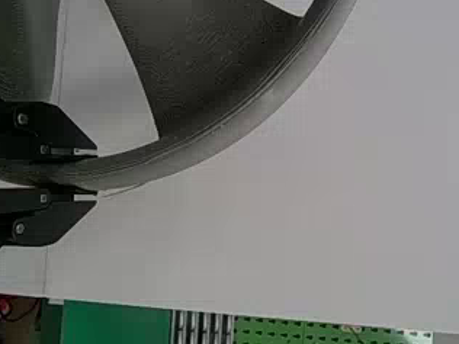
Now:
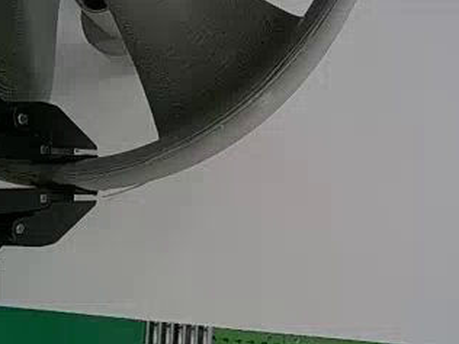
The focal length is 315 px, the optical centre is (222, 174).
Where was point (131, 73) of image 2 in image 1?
hidden
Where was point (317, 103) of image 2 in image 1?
[361, 123]
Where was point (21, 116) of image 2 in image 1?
on the gripper
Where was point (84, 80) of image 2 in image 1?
hidden
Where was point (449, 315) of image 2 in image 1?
out of view
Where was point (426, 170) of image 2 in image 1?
[456, 179]
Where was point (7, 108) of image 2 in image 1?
on the gripper
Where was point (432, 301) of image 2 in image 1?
out of view
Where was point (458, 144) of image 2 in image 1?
out of view
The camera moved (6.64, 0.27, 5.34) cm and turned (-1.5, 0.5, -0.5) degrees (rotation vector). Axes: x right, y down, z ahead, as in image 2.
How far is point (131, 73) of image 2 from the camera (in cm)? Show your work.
In image 1: hidden, so can't triangulate
Estimated depth ≈ 33.7 cm
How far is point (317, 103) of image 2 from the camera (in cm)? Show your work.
In image 1: (361, 123)
Lens distortion: small
With the camera's turn undone = (361, 123) rotated by (1.5, -0.5, 0.5) degrees = (359, 116)
Shift in x = 359 − 317 = 42 px
Pixels from centre = 359 − 222 = 137 px
Depth = (focal length × move right − pixels from centre × move ahead) ÷ shift = (315 × 6.64 − 137 × 5.34) ÷ 42 = (2091.6 − 731.58) ÷ 42 = 1360.02 ÷ 42 = 32.4 cm
